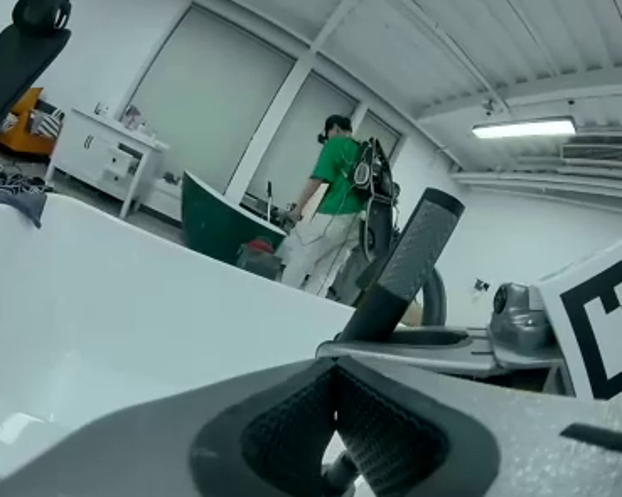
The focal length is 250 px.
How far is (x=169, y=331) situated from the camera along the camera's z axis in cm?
74.8

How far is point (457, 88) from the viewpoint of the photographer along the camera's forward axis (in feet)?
7.637

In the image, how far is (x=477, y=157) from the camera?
3369 mm

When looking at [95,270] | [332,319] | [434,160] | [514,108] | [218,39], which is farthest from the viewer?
[434,160]

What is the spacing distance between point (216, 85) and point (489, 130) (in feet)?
10.733

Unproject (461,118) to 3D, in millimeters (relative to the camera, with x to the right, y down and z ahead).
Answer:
(1951, -1697, 2758)

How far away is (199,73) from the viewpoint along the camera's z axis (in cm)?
260.3

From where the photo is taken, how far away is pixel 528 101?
170.3cm

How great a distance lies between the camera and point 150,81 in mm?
2446

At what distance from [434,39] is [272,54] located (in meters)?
1.996

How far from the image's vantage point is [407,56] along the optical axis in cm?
227.1

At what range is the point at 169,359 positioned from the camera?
29.17 inches

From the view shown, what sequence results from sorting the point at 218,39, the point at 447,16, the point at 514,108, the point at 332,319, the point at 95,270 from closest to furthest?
the point at 95,270, the point at 332,319, the point at 447,16, the point at 514,108, the point at 218,39

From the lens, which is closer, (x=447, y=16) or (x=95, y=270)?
(x=95, y=270)

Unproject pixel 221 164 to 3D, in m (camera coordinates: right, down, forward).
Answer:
(-1.130, -1.047, 3.015)

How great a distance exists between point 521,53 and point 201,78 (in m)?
3.414

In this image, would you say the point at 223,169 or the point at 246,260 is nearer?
the point at 246,260

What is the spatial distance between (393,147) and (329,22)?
198.6 cm

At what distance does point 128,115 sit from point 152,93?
46.4 centimetres

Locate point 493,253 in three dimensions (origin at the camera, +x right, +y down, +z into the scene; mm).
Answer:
(2591, 98, 3127)

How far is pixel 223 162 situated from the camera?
301.7cm

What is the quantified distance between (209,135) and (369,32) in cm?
222.0
